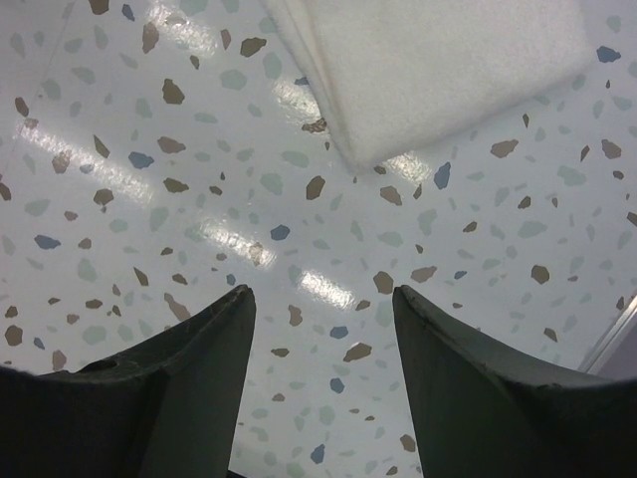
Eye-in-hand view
**What's the camera-distance offset of the surface at (245, 331) beyond the surface at (180, 450)?
Options: 6cm | 3cm**
6cm

**Compute the depth of the surface at (66, 224) in camera coordinates.
Options: 14cm | 31cm**
31cm

**How much farther away does the surface at (116, 90) sit than the surface at (491, 359)?
Options: 21cm | 40cm | 146cm | 77cm**
21cm

**does the surface at (434, 279) exceed 70cm in distance from the camera
Options: No | Yes**
No

**From this vantage point, how far off is the surface at (87, 23)?
Options: 42cm | 28cm | 19cm**
28cm

**Using depth, how far is the surface at (180, 450) from the surface at (245, 331)?**
6cm

**How far from the surface at (434, 279) is the surface at (491, 359)?
Options: 26cm | 37cm**
26cm

